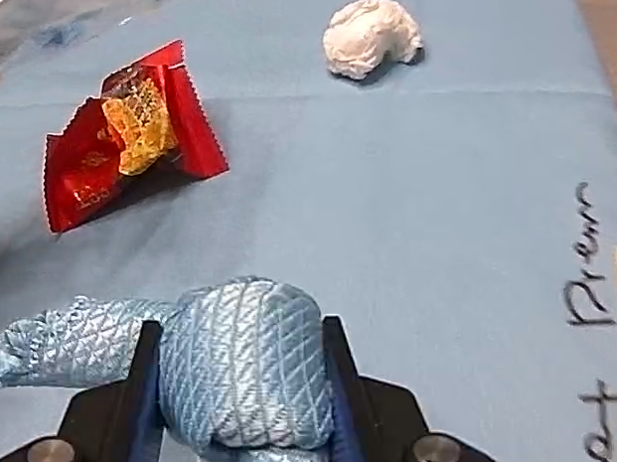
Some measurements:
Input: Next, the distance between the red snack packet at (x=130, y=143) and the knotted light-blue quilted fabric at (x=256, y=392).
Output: 20.0 cm
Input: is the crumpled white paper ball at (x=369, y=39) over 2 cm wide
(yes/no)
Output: yes
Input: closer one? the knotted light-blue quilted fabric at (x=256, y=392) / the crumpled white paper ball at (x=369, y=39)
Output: the knotted light-blue quilted fabric
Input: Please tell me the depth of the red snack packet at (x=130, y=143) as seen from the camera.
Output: 27.8 cm
